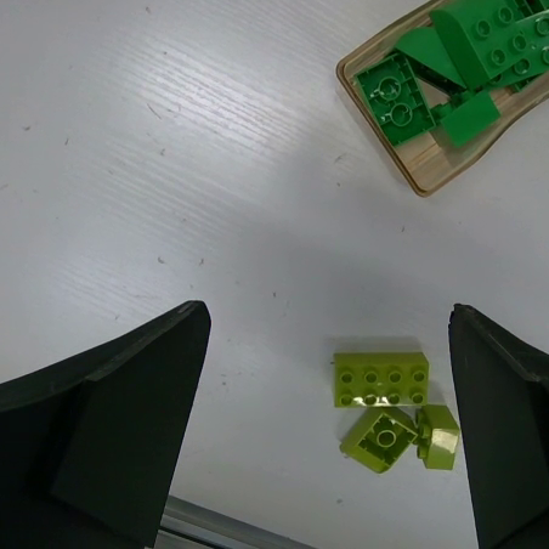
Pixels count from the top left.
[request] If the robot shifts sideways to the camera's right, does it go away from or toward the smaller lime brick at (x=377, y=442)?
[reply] toward
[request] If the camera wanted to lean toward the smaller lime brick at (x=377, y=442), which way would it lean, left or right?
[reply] right
